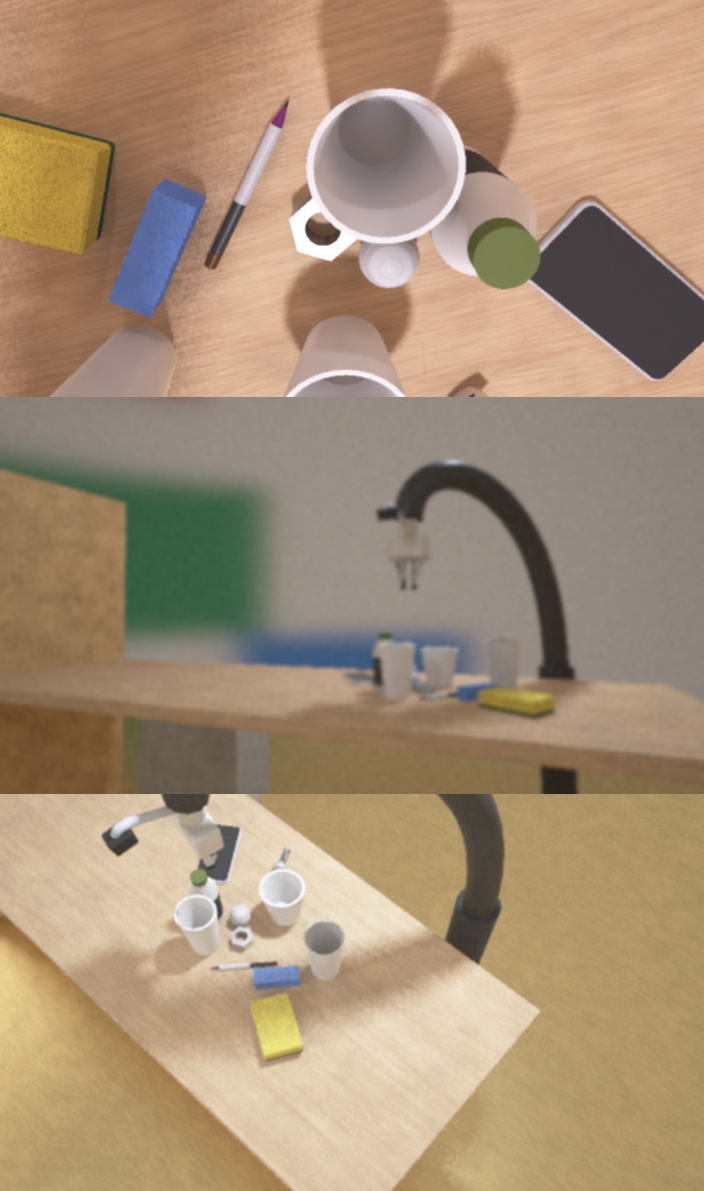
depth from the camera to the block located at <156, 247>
13.7 inches
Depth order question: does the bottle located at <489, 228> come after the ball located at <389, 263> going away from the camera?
No
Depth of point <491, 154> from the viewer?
14.2 inches
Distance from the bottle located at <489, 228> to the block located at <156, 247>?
8.4 inches
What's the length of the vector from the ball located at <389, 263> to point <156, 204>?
5.8 inches
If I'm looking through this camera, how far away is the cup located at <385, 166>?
13.9 inches
